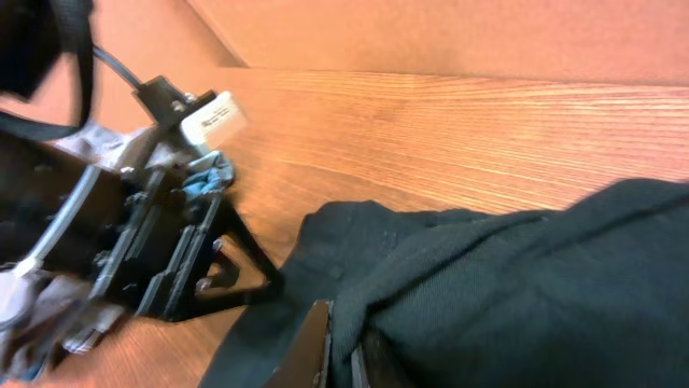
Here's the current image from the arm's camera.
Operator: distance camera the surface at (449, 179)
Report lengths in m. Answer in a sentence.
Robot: Along the camera's viewing axis, the surface at (449, 179) is 0.331 m out.
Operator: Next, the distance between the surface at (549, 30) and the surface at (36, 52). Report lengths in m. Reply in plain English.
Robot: Straight-line distance, the surface at (549, 30) to the surface at (36, 52): 0.371 m.
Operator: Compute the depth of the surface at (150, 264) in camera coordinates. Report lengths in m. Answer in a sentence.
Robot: The range from the camera to the surface at (150, 264) is 0.155 m.
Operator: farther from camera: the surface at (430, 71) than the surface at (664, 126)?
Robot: Yes
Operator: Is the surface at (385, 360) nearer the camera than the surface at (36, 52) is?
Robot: Yes
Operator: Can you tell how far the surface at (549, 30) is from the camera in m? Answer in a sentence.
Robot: From the lens, the surface at (549, 30) is about 0.314 m away.
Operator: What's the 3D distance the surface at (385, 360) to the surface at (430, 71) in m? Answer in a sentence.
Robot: The actual distance between the surface at (385, 360) and the surface at (430, 71) is close to 0.422 m.
